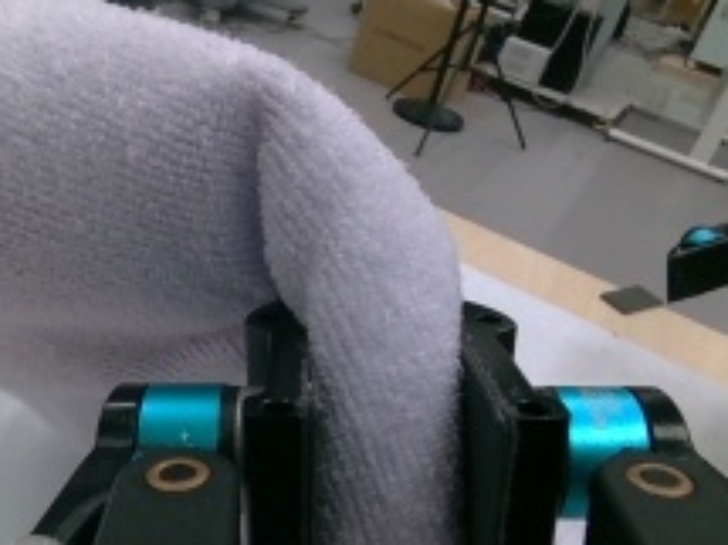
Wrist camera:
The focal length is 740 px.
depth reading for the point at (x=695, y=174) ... 308.4 centimetres.
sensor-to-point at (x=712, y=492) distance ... 6.9 centimetres.
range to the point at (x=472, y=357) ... 9.0 centimetres.
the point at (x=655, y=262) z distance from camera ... 221.0 centimetres.
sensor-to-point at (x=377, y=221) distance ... 9.0 centimetres.
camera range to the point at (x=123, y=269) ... 10.0 centimetres.
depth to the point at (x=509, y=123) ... 302.7 centimetres.
